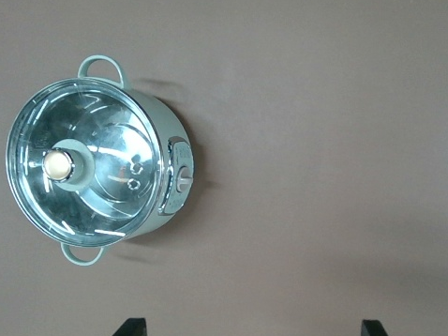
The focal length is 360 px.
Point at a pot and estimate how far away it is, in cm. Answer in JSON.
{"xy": [112, 134], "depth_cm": 59.7}
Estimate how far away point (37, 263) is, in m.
0.699
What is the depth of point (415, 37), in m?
0.572
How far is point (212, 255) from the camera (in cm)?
65.5
